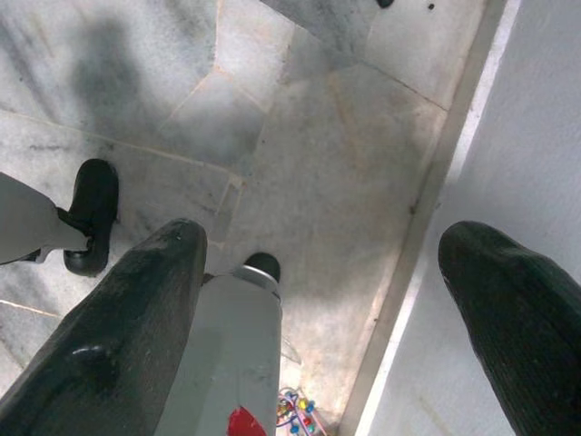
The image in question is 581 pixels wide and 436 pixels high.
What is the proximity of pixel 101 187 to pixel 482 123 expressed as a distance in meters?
0.588

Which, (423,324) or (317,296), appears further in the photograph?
(317,296)

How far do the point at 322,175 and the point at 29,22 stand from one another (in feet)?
1.779

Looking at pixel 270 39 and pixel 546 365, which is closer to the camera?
pixel 546 365

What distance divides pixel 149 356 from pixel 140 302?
10mm

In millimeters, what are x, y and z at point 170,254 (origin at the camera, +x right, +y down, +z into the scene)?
(-24, 9, 77)

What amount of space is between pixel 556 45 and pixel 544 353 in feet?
1.588

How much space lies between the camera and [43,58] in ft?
2.025

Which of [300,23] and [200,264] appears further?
[300,23]

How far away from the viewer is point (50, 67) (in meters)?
0.618

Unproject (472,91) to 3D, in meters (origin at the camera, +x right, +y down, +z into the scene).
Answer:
(0.282, -0.185, 0.565)

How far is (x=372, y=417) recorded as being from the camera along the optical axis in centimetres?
57.0

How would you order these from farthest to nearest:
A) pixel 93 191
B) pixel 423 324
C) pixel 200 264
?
pixel 93 191
pixel 423 324
pixel 200 264

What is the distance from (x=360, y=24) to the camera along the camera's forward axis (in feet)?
2.018

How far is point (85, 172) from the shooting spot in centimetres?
59.9

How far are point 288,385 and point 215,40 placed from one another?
23.50 inches

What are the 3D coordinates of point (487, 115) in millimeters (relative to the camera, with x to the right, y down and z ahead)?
(285, -137, 527)

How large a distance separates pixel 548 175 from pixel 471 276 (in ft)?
1.164

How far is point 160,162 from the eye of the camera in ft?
2.049

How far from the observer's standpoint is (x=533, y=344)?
6.6 centimetres

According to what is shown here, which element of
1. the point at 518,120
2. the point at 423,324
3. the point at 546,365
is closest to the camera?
the point at 546,365

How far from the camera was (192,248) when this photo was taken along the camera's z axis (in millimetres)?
87

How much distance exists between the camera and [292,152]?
624 mm
